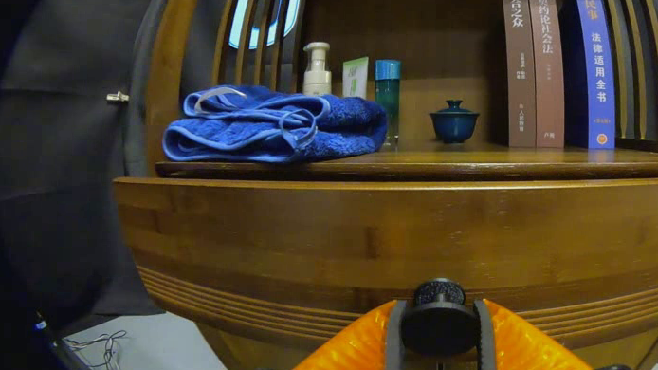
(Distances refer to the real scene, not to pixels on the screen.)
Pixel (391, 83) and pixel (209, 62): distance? 0.819 m
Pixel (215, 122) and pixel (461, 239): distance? 0.218 m
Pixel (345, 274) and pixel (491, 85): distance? 0.466 m
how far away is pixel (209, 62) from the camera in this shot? 0.960 m
